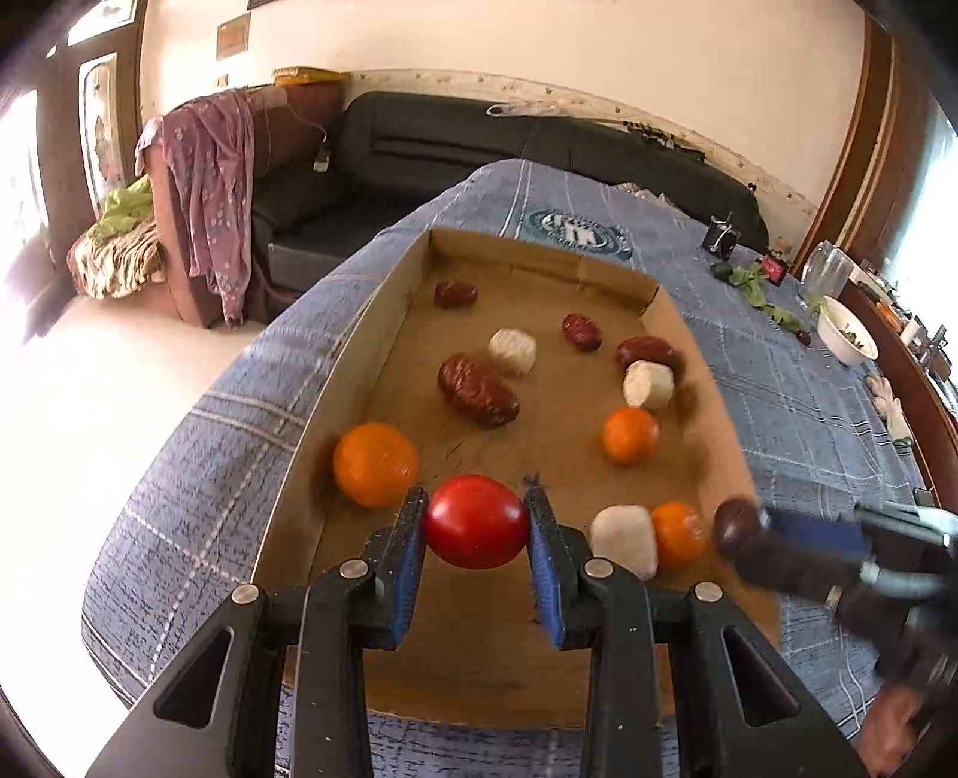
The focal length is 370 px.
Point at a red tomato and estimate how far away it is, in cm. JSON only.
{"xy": [476, 521], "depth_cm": 10.0}
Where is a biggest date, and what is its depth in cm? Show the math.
Pixel: (478, 391)
Edges: (449, 357), (502, 425)
Size in pixels = √((502 - 449)² + (425 - 357)²) = 86 px
Real size ≈ 4.2 cm
Depth = focal length · real size / size in pixels = 370 · 4.2 / 86 = 18.1 cm
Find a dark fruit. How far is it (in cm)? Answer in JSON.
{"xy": [735, 528], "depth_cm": 9.3}
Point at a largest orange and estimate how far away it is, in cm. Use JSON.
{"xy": [376, 464], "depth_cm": 13.3}
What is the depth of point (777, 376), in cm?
29.0
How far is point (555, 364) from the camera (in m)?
0.23
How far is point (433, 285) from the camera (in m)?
0.27
